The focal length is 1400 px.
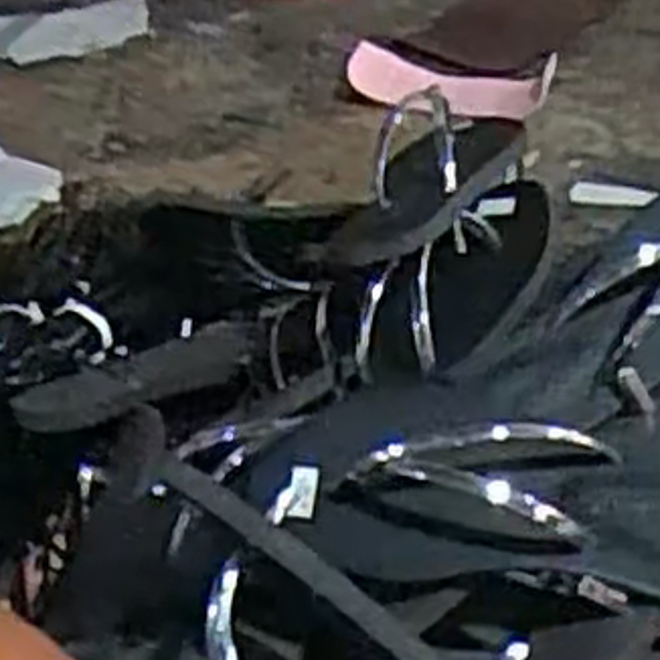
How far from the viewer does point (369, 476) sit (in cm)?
66.6

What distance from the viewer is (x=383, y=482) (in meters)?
0.664

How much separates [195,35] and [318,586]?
1.143m

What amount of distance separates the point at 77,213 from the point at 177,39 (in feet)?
1.471

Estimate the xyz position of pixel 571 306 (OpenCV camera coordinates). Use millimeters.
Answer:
(135, -13, 776)

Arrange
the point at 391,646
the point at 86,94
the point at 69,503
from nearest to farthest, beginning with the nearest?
the point at 391,646
the point at 69,503
the point at 86,94

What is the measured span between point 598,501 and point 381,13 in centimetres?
129.6

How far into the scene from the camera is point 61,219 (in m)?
1.259

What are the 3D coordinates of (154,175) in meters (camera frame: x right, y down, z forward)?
(-0.170, -0.151, 1.377)

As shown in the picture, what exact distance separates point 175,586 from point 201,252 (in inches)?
11.14

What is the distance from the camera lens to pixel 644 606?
654 millimetres

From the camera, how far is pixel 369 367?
813 millimetres

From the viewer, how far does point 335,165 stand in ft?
4.539

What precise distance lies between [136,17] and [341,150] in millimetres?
391

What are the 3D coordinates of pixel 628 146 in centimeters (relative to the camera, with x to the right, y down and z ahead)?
(29.7, -18.2, 136.8)

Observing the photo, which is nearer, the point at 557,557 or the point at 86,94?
the point at 557,557

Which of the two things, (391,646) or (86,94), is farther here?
(86,94)

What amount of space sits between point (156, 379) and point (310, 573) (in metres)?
0.333

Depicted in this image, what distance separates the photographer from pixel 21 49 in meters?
1.664

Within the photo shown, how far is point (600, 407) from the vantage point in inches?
29.21

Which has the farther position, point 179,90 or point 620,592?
point 179,90

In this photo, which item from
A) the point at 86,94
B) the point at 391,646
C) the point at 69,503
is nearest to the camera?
the point at 391,646

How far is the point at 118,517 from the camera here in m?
0.902
